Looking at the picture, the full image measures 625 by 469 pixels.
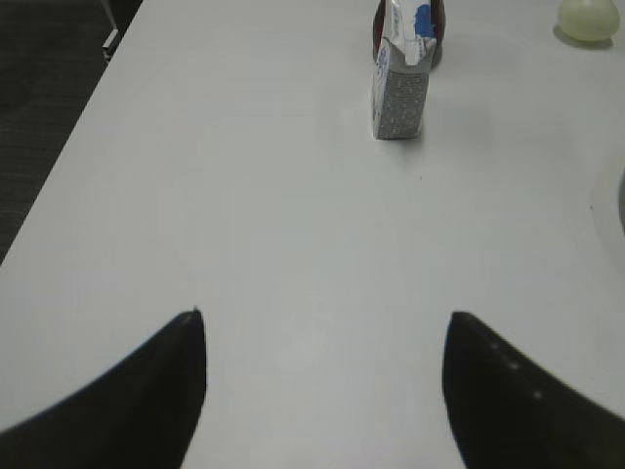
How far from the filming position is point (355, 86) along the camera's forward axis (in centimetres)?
45.8

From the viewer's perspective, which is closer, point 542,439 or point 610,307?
point 542,439

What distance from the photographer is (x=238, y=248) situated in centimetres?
35.2

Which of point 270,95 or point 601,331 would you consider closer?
point 601,331

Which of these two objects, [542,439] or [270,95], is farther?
[270,95]

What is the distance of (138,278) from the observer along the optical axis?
336 millimetres

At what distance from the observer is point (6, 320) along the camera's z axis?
1.037 ft

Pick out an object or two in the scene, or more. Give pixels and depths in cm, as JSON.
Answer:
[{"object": "milk", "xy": [398, 85], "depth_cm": 37.2}]

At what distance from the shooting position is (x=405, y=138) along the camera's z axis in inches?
16.47

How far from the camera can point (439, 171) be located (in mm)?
401

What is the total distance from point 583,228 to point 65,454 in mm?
392

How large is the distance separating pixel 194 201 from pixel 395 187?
0.526 ft

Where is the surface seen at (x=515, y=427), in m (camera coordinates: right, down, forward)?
(0.033, 0.034, 0.081)

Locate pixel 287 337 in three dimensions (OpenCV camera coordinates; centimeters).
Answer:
(-1.8, 7.7, 31.5)

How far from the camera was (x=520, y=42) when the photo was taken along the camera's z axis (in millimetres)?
502

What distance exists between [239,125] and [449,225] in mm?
199

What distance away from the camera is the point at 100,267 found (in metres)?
0.340

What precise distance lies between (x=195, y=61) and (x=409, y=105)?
0.218 m
